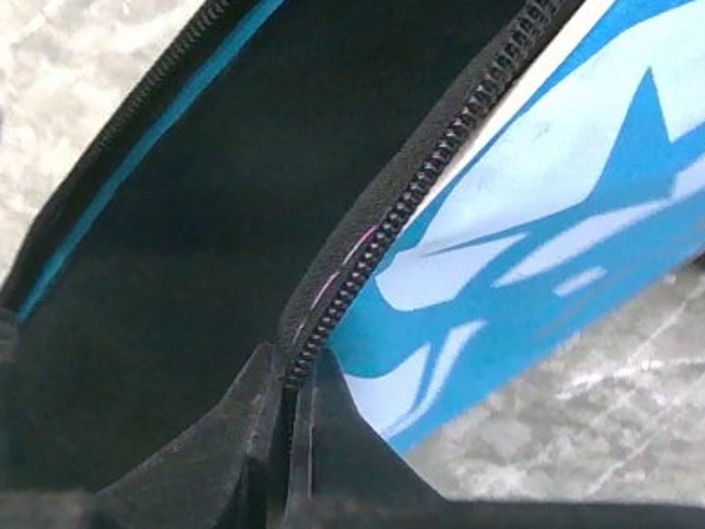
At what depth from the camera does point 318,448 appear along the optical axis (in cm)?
9.3

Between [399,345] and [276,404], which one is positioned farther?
[399,345]

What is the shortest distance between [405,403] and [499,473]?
0.585 feet

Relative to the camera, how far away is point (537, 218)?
0.152m

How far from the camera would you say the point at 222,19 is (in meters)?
0.147

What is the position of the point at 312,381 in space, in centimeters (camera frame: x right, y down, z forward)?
(-0.6, 1.8, 11.9)

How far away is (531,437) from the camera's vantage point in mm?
338

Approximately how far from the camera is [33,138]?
38.6 centimetres

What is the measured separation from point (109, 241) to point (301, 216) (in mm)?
50

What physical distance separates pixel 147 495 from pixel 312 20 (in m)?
0.105

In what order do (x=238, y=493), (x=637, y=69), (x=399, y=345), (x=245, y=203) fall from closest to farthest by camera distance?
(x=238, y=493)
(x=637, y=69)
(x=399, y=345)
(x=245, y=203)

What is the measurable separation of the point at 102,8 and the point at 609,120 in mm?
312

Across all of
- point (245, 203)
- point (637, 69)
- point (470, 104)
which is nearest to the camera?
point (470, 104)

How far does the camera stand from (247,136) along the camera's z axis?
0.170 m

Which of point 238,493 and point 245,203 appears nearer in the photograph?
point 238,493

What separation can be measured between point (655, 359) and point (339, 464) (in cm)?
27.5

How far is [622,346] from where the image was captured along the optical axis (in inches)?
13.11

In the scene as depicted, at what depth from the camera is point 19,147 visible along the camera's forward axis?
0.387 metres

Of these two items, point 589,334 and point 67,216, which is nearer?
point 67,216

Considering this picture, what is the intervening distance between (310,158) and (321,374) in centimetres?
6.2

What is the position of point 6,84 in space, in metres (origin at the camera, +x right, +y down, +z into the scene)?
(-0.175, -0.091, 0.390)

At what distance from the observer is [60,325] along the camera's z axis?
0.652ft

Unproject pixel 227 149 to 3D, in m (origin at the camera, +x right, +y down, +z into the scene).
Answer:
(-0.028, -0.025, 0.171)
